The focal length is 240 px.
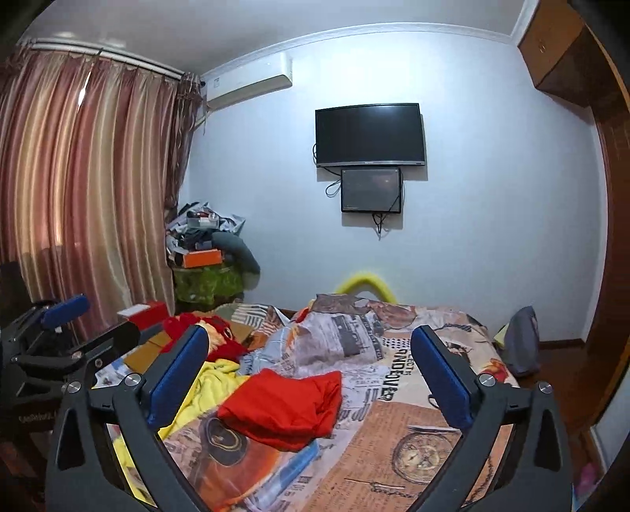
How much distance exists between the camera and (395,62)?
120.5 cm

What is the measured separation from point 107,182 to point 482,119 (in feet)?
8.452

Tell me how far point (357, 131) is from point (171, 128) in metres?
1.613

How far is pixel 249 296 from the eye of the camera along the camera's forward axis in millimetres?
2016

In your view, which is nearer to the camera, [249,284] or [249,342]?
[249,342]

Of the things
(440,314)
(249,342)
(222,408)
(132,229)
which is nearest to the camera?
(222,408)

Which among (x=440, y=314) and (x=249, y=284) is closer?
(x=440, y=314)

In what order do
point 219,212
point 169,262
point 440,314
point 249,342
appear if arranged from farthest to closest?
point 219,212 > point 169,262 > point 249,342 > point 440,314

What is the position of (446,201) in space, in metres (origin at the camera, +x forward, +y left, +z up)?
(1.314, -0.878, 0.372)

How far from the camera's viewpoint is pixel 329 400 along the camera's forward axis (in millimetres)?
474

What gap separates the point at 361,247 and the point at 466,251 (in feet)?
2.369

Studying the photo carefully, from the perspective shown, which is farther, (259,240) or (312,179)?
(259,240)

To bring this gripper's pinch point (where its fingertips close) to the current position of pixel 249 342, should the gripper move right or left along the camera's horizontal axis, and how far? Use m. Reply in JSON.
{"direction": "left", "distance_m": 0.259}

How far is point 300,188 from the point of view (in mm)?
1675

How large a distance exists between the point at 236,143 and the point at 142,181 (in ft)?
2.751

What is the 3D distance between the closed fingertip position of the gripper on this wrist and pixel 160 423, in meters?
0.091

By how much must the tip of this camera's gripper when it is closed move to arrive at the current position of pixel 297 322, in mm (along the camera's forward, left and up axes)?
(716, 37, -185)

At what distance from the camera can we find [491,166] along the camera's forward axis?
3.741 feet

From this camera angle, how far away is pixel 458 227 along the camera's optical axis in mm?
1313

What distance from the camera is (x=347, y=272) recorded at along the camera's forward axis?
1.655m

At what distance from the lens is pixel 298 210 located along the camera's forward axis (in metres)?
1.712

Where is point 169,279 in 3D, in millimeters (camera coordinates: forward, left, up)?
(1656, 1069, -151)

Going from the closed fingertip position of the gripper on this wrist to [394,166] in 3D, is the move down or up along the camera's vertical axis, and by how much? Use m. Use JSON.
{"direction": "up", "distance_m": 0.625}

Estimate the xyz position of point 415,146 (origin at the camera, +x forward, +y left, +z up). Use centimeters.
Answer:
(126.4, -66.5, 70.0)

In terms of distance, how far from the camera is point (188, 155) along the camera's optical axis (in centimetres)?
197.0

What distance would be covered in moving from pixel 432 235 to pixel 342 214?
2.020ft

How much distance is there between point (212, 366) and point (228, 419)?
0.802 feet
